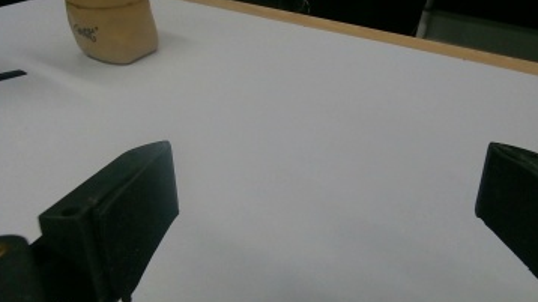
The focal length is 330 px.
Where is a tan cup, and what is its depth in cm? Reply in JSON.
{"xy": [110, 18], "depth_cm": 30.4}
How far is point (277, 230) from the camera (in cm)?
18.5
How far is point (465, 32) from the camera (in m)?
1.456
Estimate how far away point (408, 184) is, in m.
0.216
